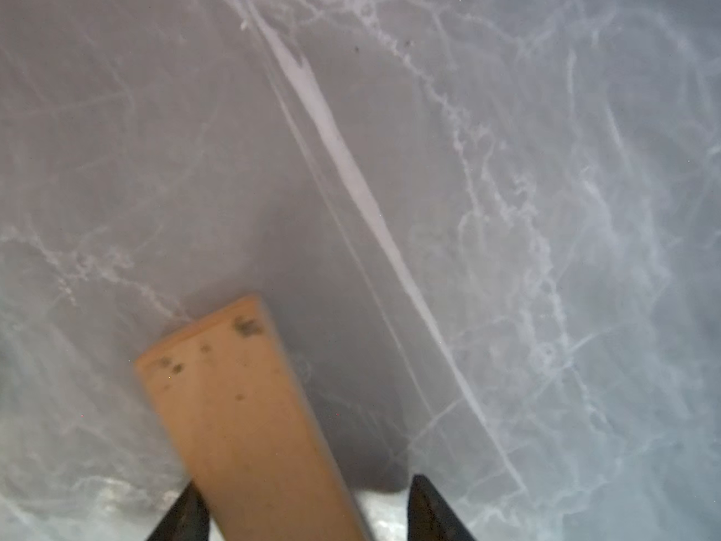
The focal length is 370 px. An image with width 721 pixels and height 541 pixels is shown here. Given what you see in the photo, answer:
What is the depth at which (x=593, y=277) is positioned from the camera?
4.19 inches

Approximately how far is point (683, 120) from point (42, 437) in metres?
0.178

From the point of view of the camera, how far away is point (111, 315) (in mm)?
82

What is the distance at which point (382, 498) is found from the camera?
0.098 meters

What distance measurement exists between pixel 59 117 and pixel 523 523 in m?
0.152

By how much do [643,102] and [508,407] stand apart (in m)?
0.080

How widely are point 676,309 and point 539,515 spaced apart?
2.52 inches

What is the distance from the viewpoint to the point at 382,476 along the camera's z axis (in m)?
0.097

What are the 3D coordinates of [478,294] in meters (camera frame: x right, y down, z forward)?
(0.029, 0.006, 0.100)

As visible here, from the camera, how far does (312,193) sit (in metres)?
0.090

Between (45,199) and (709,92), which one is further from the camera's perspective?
(709,92)

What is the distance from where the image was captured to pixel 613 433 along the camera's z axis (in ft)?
0.361

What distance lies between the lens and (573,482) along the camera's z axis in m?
0.109

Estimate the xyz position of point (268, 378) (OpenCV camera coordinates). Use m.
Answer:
(-0.020, 0.021, 0.075)

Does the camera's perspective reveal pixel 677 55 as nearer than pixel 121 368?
No

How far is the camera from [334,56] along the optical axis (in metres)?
0.089

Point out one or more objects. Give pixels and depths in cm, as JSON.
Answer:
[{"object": "tan block", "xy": [240, 407], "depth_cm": 7.4}]
